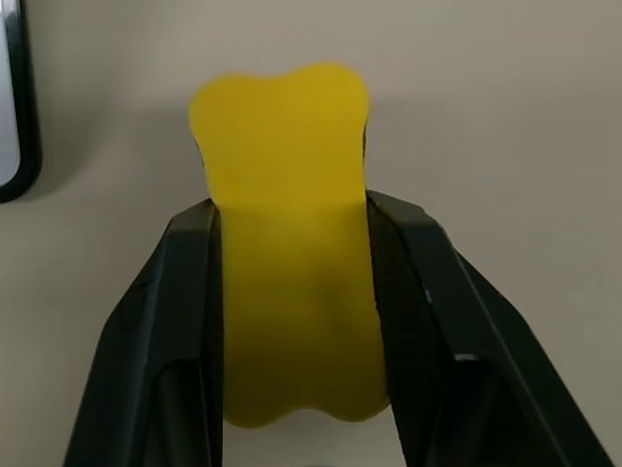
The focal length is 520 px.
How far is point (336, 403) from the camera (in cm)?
8.3
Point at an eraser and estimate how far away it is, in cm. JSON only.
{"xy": [286, 235], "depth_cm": 8.9}
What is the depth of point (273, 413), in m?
0.083
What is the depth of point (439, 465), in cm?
6.8
